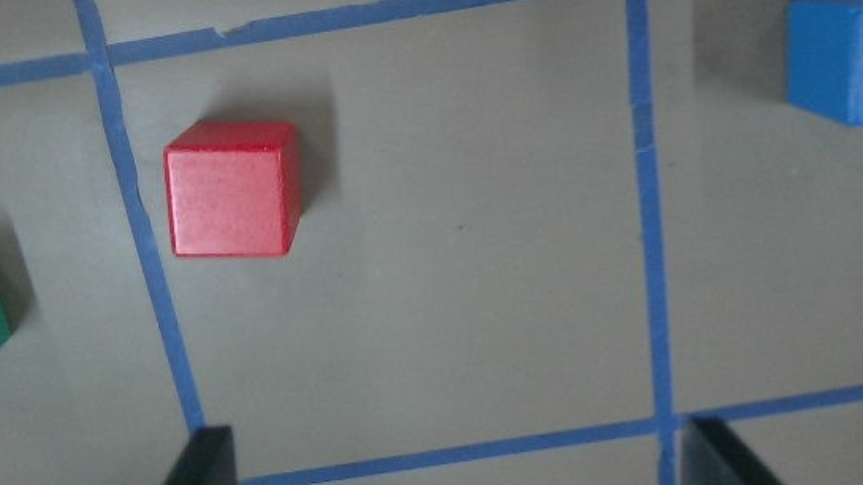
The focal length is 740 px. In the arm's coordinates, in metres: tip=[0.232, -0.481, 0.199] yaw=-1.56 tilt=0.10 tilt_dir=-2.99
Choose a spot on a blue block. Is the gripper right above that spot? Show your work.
Blue block: pixel (844, 62)
Where the gripper would land: (417, 203)
Error right in the picture: about 0.173 m
Error up in the picture: about 0.068 m
Picture right, in the arm's axes = (cos(yaw), sin(yaw)) = (cos(-1.56), sin(-1.56)) = (0.011, -1.000)
Picture up, in the arm's axes = (-sin(yaw), cos(yaw)) = (1.000, 0.011)
Move = error right * picture right + error up * picture up = 0.173 * (0.011, -1.000) + 0.068 * (1.000, 0.011) = (0.070, -0.172) m
Goal = tip + move = (0.232, -0.481) + (0.070, -0.172) = (0.302, -0.653) m
Distance to move = sqrt(0.070^2 + (-0.172)^2) = 0.186 m
Lined up (within 0.02 m)? 0.186 >= 0.02, so no
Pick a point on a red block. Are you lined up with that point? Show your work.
Red block: pixel (231, 176)
Where the gripper would land: (417, 203)
Error right in the picture: about -0.078 m
Error up in the picture: about 0.028 m
Picture right, in the arm's axes = (cos(yaw), sin(yaw)) = (cos(-1.56), sin(-1.56)) = (0.011, -1.000)
Picture up, in the arm's axes = (-sin(yaw), cos(yaw)) = (1.000, 0.011)
Move = error right * picture right + error up * picture up = -0.078 * (0.011, -1.000) + 0.028 * (1.000, 0.011) = (0.027, 0.078) m
Goal = tip + move = (0.232, -0.481) + (0.027, 0.078) = (0.259, -0.403) m
Distance to move = sqrt(0.027^2 + 0.078^2) = 0.083 m
Lined up (within 0.02 m)? 0.083 >= 0.02, so no
